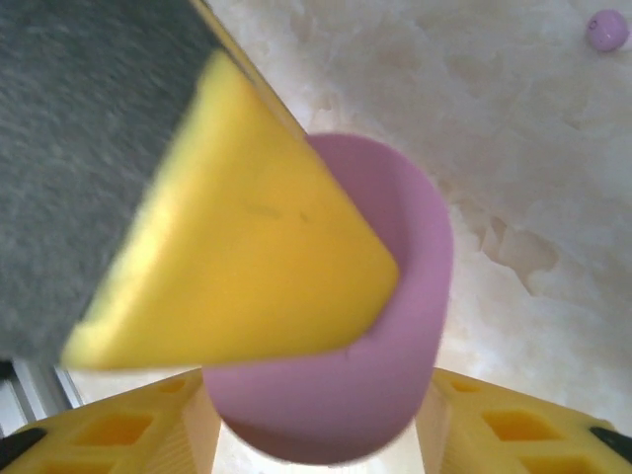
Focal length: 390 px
How far does pixel (543,64) sit from the pink earbud seen at (606,30)?
1: 0.7 inches
2: 1.2 inches
2: 1.2 inches
How far from pixel (385,113) is pixel (542,47)?
1: 1.1 inches
2: 2.5 inches
3: 3.8 inches
4: 1.6 inches
3: 3.8 inches
Tell me the distance from the viewpoint to the pink earbud seen at (606,30).
1: 3.7 inches
2: 8.0 inches
2: 8.0 inches
What's the camera's distance to pixel (127,411)?
1: 2.8 inches
2: 5.9 inches
3: 12.5 inches
1: 2.8 inches
